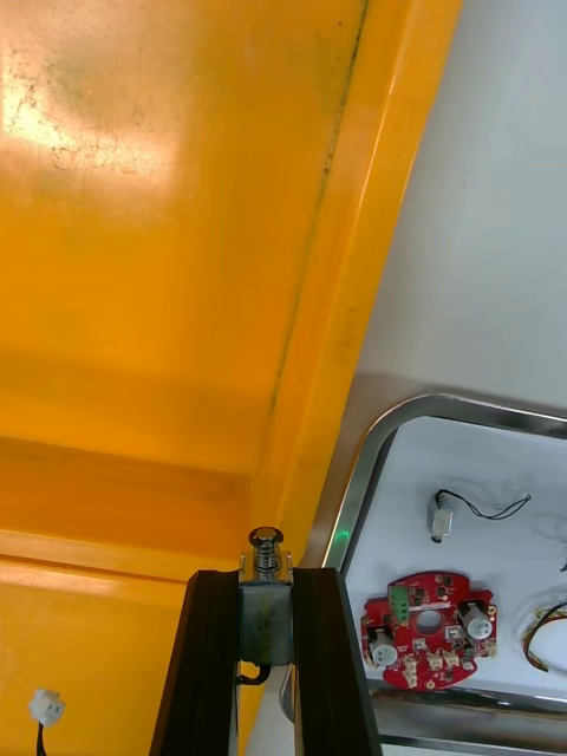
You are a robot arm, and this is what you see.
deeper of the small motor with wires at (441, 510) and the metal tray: metal tray
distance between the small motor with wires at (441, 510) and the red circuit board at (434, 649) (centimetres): 11
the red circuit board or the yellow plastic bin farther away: red circuit board
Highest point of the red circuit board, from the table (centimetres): 2
